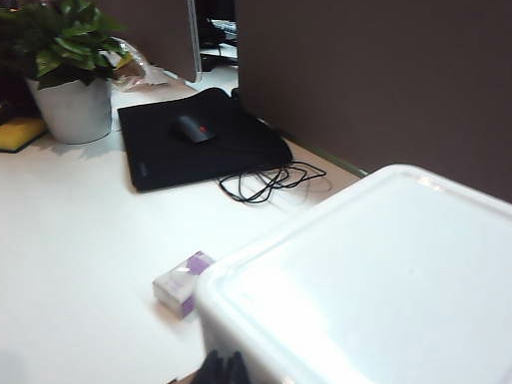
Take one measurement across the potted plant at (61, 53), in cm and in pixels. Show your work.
Physical size: about 19.3 cm
Edge pixels: (29, 86), (102, 13)
Size in pixels = sqrt((102 - 29)^2 + (86 - 13)^2) = 103 px
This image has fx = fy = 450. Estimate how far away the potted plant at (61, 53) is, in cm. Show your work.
Distance = focal length * physical size / size in pixels = 450 * 19.3 / 103 = 84.3 cm
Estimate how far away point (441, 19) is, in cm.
55.7
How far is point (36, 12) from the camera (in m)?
0.776
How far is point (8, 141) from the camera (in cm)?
90.4
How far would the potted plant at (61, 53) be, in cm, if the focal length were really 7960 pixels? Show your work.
Distance = focal length * physical size / size in pixels = 7960 * 19.3 / 103 = 1491.5 cm
